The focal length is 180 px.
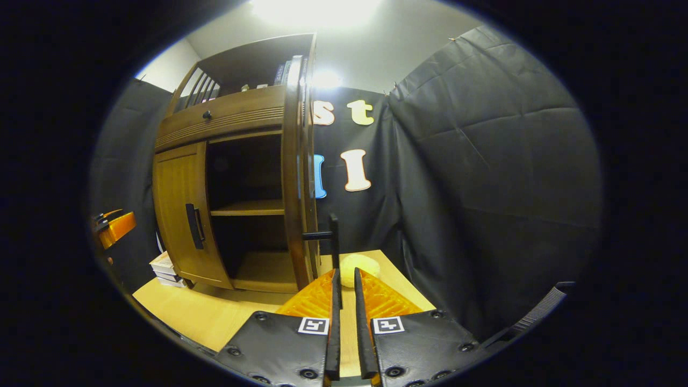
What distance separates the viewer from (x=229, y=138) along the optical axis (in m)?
0.339

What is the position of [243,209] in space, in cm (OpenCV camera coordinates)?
(-25.2, 3.4, 37.6)

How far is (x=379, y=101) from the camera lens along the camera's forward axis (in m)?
1.180

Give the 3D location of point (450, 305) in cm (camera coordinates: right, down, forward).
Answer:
(54.3, 63.2, 59.6)

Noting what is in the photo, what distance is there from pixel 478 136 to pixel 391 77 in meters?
1.159

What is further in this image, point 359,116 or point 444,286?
point 359,116

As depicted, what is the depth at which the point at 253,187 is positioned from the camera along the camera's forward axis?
0.666m

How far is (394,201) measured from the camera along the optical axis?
1.126 meters

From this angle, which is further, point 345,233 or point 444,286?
point 345,233

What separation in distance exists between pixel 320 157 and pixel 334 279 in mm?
1093

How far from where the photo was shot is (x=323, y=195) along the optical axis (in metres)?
1.137

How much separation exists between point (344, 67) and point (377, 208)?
4.658ft

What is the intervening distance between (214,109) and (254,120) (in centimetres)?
16.1

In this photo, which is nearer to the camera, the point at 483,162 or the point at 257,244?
the point at 483,162

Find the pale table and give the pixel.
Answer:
(188,312)

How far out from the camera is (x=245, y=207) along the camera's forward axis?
0.411m

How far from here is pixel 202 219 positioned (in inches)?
13.52

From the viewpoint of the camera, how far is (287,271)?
535 millimetres
